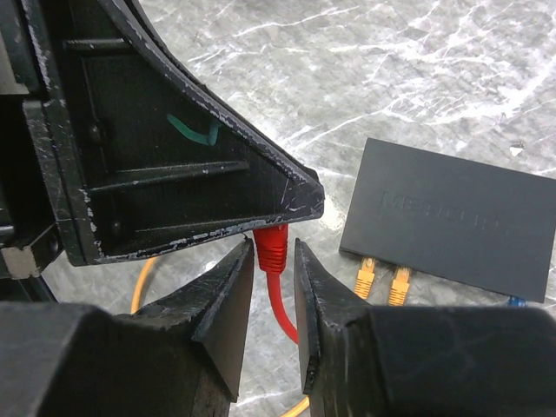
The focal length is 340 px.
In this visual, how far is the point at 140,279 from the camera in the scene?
1.025 feet

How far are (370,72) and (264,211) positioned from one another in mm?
264

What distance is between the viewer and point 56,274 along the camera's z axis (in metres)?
0.331

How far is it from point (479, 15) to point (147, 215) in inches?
14.80

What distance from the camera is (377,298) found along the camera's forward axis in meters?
0.293

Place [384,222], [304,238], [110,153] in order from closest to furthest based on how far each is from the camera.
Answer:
[110,153], [384,222], [304,238]

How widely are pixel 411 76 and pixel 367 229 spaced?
162 millimetres

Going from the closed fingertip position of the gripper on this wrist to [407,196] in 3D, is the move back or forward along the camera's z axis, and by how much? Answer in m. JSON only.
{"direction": "forward", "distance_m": 0.133}

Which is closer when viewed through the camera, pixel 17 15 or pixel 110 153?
pixel 17 15

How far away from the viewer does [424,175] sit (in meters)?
0.284

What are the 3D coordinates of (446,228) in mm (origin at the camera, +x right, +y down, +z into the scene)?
(130, 18, 274)

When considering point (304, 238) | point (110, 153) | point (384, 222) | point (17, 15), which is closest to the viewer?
point (17, 15)

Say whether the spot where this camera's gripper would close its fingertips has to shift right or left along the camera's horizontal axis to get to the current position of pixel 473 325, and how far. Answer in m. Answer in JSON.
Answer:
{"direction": "right", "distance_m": 0.024}

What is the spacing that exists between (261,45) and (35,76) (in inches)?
11.98

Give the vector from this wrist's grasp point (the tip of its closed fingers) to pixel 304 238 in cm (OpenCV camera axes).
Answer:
(2.3, 1.0, 16.1)

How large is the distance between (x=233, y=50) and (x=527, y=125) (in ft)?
0.962

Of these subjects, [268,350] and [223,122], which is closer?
[223,122]

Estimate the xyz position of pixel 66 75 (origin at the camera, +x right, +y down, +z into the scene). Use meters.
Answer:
(-0.056, -0.034, 0.088)

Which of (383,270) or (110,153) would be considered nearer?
(110,153)

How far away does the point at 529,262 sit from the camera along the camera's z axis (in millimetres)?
262

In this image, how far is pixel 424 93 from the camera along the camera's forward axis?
0.324m

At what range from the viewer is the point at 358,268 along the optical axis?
300mm

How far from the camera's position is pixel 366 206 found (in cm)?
28.4

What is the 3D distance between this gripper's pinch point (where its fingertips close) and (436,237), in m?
0.178

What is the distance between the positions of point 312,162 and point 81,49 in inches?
9.70

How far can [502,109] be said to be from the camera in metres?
0.313

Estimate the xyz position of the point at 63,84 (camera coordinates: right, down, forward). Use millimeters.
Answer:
(-56, -31, 86)
